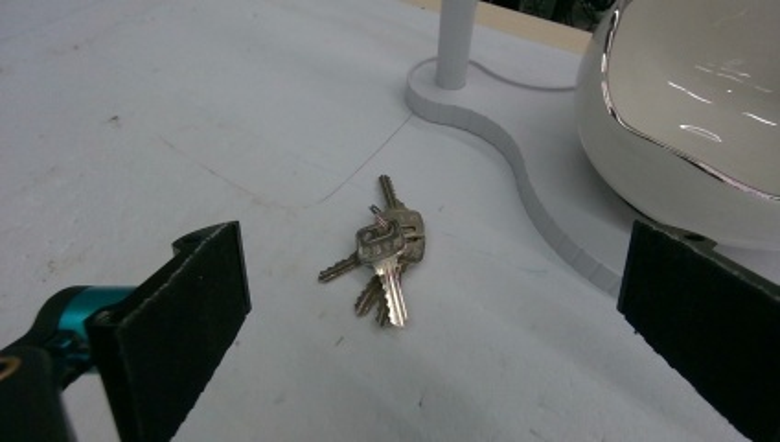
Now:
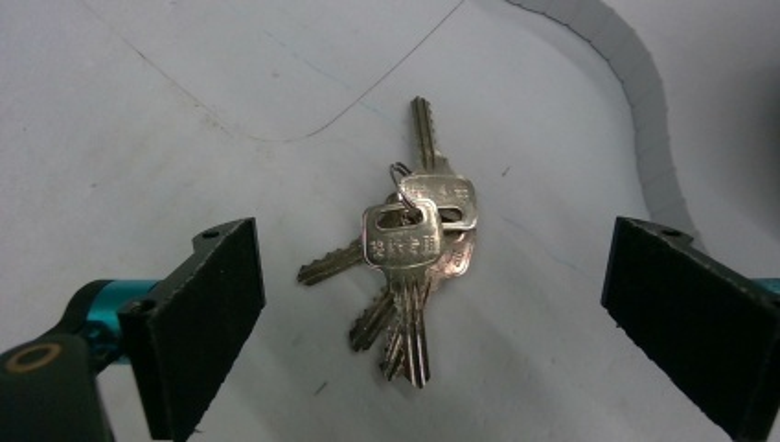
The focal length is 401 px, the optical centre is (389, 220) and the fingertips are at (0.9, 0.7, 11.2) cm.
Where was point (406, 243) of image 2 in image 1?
[382, 244]
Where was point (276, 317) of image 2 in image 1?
[306, 303]
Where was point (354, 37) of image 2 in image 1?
[340, 149]
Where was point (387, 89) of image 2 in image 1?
[363, 173]
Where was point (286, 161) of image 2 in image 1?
[305, 217]
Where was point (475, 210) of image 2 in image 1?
[423, 226]
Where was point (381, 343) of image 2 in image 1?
[374, 310]
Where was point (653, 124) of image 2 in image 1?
[521, 171]
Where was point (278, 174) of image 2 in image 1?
[301, 224]
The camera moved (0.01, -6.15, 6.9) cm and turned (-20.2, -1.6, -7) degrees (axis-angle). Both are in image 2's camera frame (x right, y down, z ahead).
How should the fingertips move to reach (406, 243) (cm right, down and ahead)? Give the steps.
Match in image 1: (382, 244)
Lens distortion: small
Corrected for the turn = (382, 244) rotated by (20.2, 1.6, 7) degrees = (399, 99)
Disparity in y = 99 − 243 = -144 px
Pixels from centre = 99 − 220 = -121 px
Depth = (focal length × move down − pixels from centre × move ahead) ÷ disparity = (401 × (-6.15) − (-121) × 6.9) ÷ (-144) = (-2466.15 − (-834.9)) ÷ (-144) = -1631.25 ÷ (-144) = 11.3 cm
Right of the camera = (x − centre x) × depth ÷ focal length = (406 − 389) × 11.3 ÷ 401 = 0.5 cm
Down from the camera = (y − centre y) × depth ÷ focal length = (243 − 220) × 11.3 ÷ 401 = 0.6 cm
Offset = (right, down, depth) − fingertips = (0.5, 0.6, 11.3) − (0.9, 0.7, 11.2) = (-0.4, -0.1, 0.1) cm
Between the fingers? yes
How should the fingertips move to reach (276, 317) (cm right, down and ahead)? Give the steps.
Match in image 1: (306, 303)
Lens distortion: small
Corrected for the turn = (306, 303) rotated by (20.2, 1.6, 7) degrees = (317, 150)
Disparity in y = 150 − 317 = -167 px
Pixels from centre = 150 − 220 = -70 px
Depth = (focal length × move down − pixels from centre × move ahead) ÷ disparity = (401 × (-6.15) − (-70) × 6.9) ÷ (-167) = (-2466.15 − (-483)) ÷ (-167) = -1983.15 ÷ (-167) = 11.9 cm
Right of the camera = (x − centre x) × depth ÷ focal length = (276 − 389) × 11.9 ÷ 401 = -3.4 cm
Down from the camera = (y − centre y) × depth ÷ focal length = (317 − 220) × 11.9 ÷ 401 = 2.9 cm
Offset = (right, down, depth) − fingertips = (-3.4, 2.9, 11.9) − (0.9, 0.7, 11.2) = (-4.3, 2.2, 0.7) cm
Between the fingers? no
